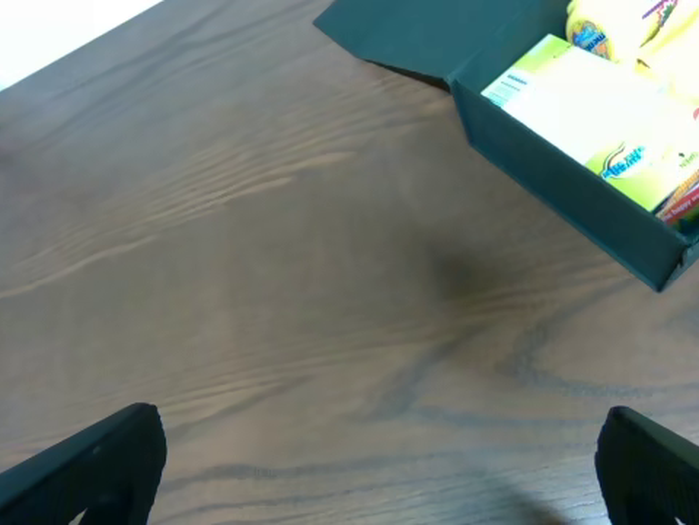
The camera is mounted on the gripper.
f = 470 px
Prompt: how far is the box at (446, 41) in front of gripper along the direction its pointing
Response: 15.9in in the pointing direction.

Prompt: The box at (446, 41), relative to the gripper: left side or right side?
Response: It's right for the box at (446, 41).

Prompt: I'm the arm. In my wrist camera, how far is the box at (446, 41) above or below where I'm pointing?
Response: Roughly 2.5in up.

